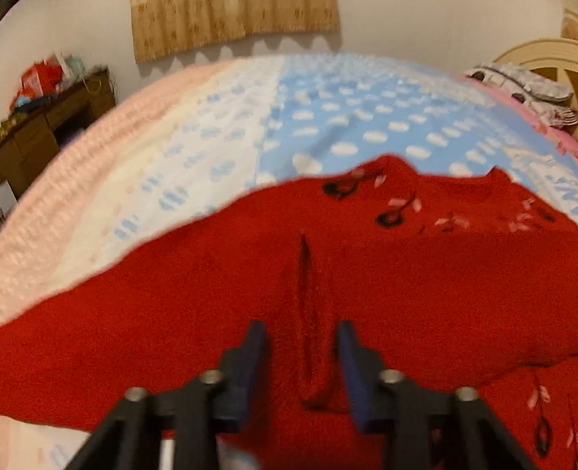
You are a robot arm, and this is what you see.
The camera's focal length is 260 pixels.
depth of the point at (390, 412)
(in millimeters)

59 mm or so.

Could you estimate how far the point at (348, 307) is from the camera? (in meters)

0.13 m.

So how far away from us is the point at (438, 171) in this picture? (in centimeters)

I'd say 24 cm.

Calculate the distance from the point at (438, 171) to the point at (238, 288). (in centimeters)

~23 cm

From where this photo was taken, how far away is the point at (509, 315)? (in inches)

Close to 4 in.

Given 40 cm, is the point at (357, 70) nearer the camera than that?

no

